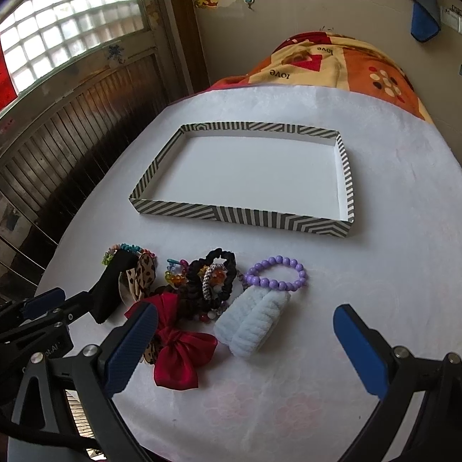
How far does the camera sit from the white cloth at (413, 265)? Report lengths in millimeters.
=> 239 millimeters.
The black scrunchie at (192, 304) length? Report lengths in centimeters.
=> Roughly 8.1 centimeters.
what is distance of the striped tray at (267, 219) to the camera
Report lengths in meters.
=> It's 0.274 meters away.
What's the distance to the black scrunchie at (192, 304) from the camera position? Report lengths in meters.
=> The camera is 0.229 meters from the black scrunchie at (192, 304).
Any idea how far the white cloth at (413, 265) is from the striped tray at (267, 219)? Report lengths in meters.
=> Looks like 0.223 meters.
